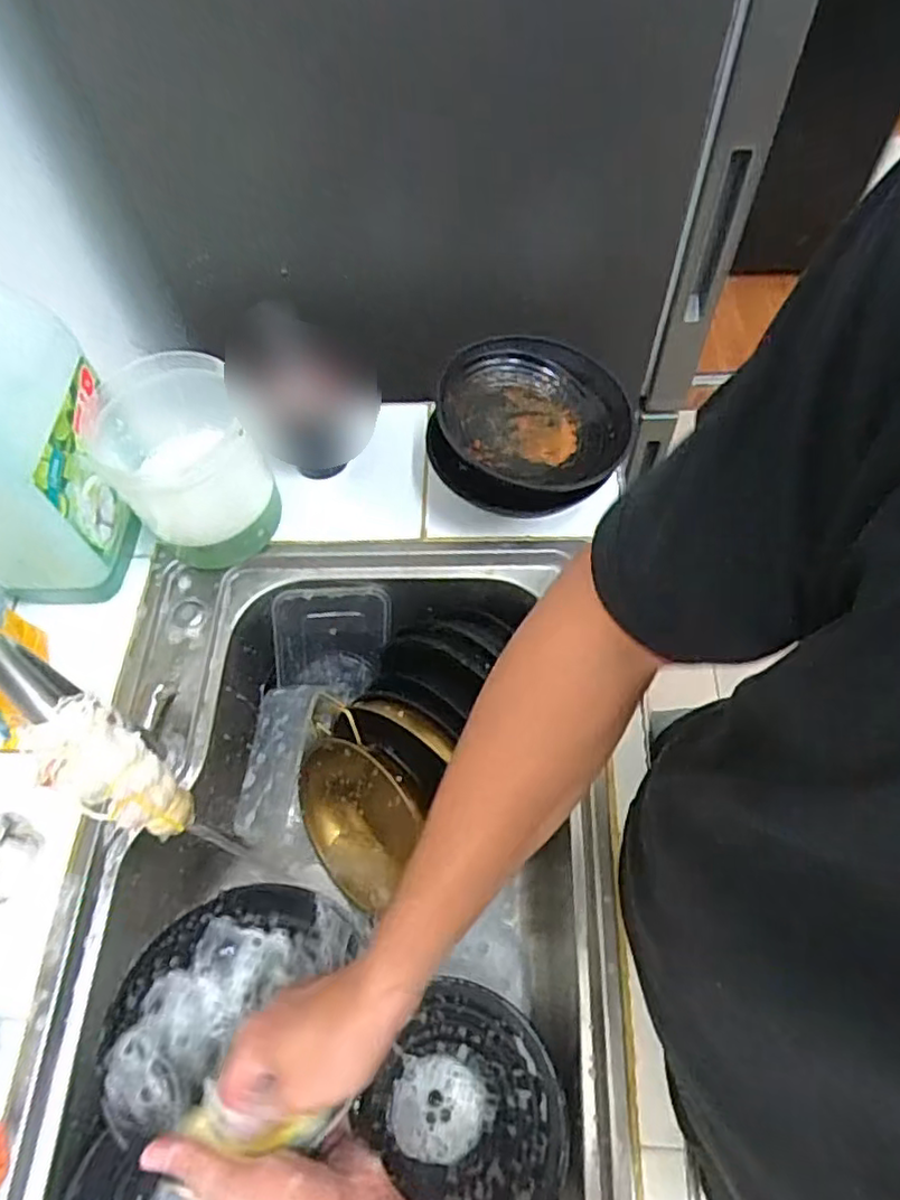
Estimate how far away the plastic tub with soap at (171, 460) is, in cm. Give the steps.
Opposite edges: (134, 362), (228, 568)
Real size ≈ 20.9 cm
Size in pixels = √((228 − 134)² + (568 − 362)²) = 226 px
Focal length ≈ 720 px
Distance = focal length × real size / size in pixels = 720 × 20.9 / 226 = 66.6 cm
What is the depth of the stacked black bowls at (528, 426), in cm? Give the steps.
Opposite edges: (426, 426), (633, 426)
Real size ≈ 19.2 cm
Size in pixels = 633 − 426 = 207 px
Distance = focal length × real size / size in pixels = 720 × 19.2 / 207 = 66.8 cm
